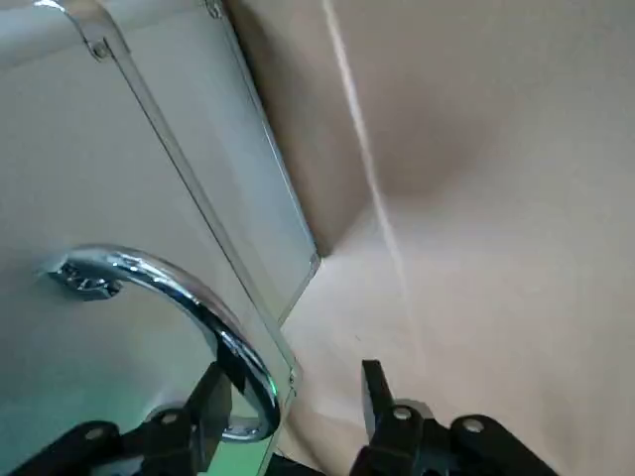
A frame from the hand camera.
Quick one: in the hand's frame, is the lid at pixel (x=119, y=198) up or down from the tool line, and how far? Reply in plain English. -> It's 70 millimetres up.
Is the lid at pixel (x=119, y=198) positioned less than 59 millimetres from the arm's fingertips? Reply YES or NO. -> NO
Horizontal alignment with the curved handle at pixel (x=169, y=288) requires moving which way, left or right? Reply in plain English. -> Pretty sure it's left.
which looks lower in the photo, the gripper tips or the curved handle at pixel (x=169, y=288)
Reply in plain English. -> The gripper tips are lower in the photo.
